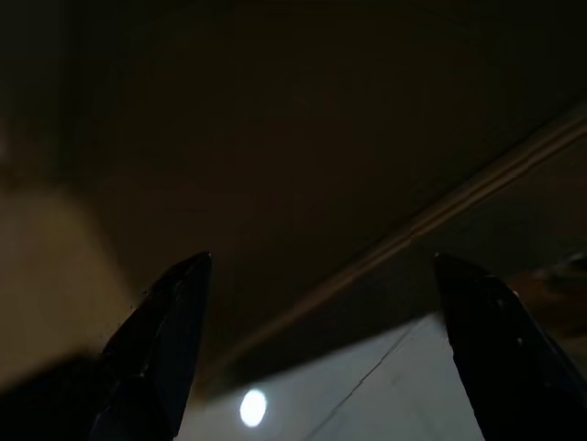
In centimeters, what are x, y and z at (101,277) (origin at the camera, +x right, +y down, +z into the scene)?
(-45.6, 13.6, 85.4)

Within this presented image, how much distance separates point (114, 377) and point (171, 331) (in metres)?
0.015

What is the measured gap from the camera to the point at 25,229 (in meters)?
0.854

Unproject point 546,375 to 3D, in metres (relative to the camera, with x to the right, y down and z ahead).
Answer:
(0.041, 0.026, 0.062)

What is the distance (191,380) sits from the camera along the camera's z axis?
87mm

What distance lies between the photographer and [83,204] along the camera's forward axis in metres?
0.817

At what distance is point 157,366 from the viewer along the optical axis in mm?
67

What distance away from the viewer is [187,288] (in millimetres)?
87

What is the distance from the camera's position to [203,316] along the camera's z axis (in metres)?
0.101

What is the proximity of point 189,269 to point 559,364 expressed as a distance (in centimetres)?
7.8

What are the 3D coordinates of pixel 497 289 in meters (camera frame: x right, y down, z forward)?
(0.044, 0.016, 0.081)

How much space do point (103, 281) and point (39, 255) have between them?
0.152 metres

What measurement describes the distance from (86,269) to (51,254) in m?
0.086

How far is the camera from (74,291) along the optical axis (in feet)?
2.727

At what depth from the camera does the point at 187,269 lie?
91 mm

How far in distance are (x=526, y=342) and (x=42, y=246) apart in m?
1.004

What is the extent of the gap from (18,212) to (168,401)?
1014mm

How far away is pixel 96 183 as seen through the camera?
81.4cm

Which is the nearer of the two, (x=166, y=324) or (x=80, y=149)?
(x=166, y=324)
